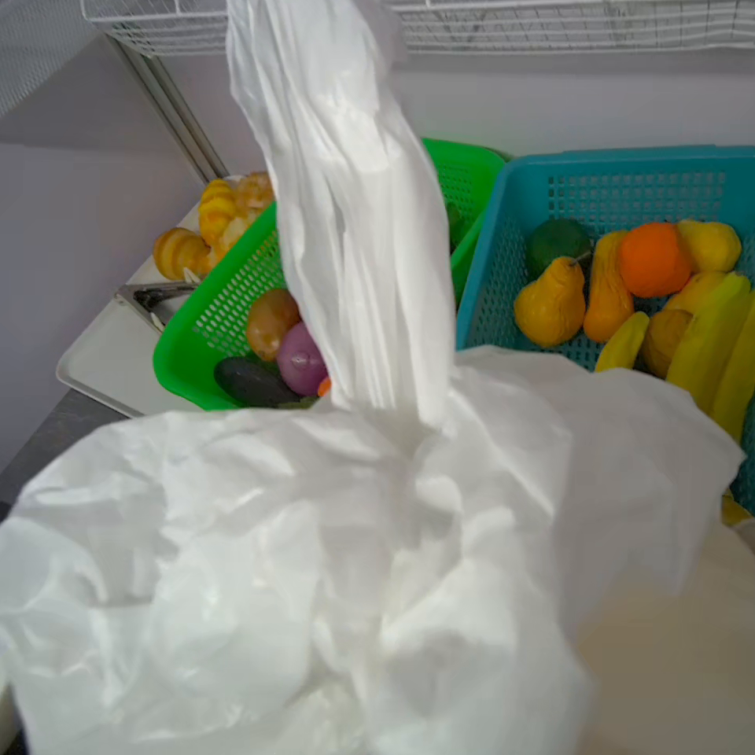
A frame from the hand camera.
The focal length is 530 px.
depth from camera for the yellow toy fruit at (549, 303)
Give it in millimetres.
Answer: 493
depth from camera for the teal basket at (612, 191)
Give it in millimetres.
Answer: 535
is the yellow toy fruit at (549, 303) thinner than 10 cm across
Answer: Yes
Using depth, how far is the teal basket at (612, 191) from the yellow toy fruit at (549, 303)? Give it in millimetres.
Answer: 139
